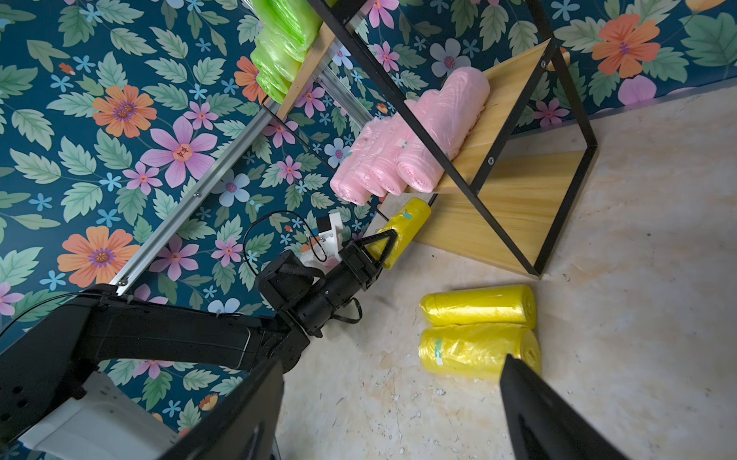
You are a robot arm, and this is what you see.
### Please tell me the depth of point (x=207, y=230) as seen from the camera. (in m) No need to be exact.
0.66 m

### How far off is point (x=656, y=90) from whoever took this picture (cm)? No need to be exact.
35 cm

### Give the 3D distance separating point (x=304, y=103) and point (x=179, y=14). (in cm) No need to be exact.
30 cm

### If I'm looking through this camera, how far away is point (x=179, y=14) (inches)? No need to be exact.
24 in

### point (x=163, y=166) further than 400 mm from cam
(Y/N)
Y

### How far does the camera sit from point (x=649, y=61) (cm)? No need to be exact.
33 cm

